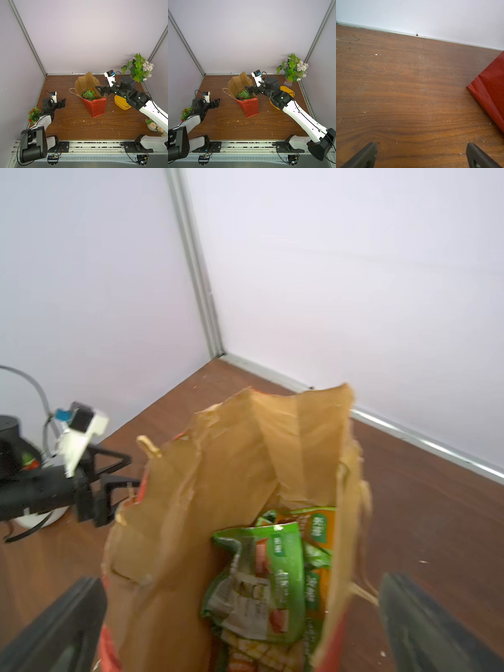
Operator: Which way to the packets at [263, 574] from the tool tip, left or right?
Robot: right
Operator: The packets at [263, 574]: still ahead of the fingertips after they advance 500 mm in the direction they face?
Robot: no
